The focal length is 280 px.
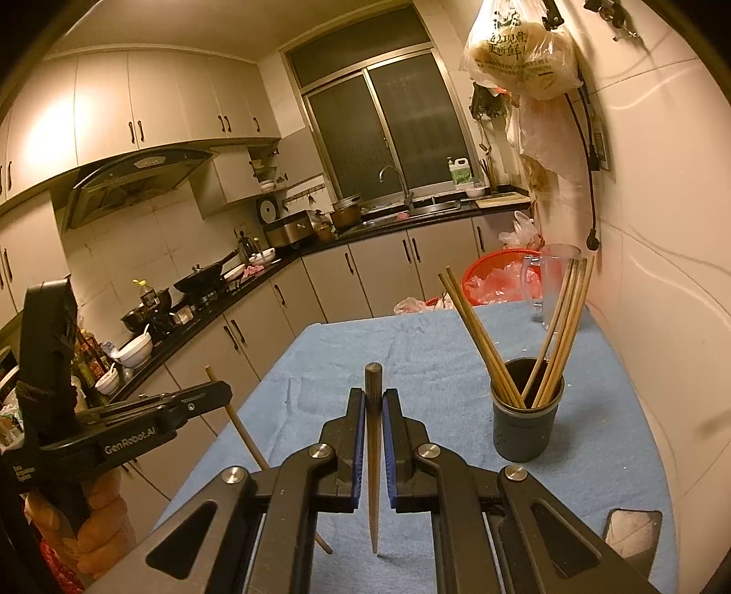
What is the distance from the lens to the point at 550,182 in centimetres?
76.8

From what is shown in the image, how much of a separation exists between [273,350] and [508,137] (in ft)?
4.892

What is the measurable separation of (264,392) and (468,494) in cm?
55.5

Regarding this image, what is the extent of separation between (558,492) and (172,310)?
160.9 centimetres

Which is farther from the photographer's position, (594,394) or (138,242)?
(138,242)

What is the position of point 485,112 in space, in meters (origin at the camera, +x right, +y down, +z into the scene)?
(0.757, -1.373, 1.334)

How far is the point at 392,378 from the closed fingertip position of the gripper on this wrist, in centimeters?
35.9

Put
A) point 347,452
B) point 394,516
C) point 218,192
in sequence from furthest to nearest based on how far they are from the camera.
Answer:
1. point 218,192
2. point 394,516
3. point 347,452

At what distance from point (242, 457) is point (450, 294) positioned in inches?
15.99

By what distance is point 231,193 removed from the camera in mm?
1512

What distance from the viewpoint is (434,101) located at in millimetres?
1528

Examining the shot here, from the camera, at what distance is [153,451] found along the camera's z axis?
74.1 centimetres

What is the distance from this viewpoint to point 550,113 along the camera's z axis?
41.4 cm

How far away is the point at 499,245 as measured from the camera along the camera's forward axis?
1.352 m

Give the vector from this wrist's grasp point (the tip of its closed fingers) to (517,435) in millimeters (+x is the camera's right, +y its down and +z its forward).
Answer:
(153, 82, 118)

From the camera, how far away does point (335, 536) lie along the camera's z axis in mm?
250

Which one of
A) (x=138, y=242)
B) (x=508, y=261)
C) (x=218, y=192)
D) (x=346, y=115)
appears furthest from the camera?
(x=346, y=115)

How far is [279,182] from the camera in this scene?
6.791 feet

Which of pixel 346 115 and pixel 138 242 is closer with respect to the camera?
pixel 138 242

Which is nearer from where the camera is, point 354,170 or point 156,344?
point 156,344

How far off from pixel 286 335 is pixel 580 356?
4.865 feet

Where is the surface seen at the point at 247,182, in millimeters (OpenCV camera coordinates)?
(-848, -972, 1644)

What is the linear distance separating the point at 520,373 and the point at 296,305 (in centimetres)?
154.6

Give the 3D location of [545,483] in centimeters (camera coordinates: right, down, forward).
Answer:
(19.4, 17.8, 22.7)

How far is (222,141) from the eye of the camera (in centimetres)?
134.0

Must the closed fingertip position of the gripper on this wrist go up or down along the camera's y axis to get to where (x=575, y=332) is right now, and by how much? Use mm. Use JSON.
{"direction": "up", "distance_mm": 26}

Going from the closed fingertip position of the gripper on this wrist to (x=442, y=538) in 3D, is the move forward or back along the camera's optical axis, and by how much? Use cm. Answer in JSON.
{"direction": "back", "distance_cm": 7.9}
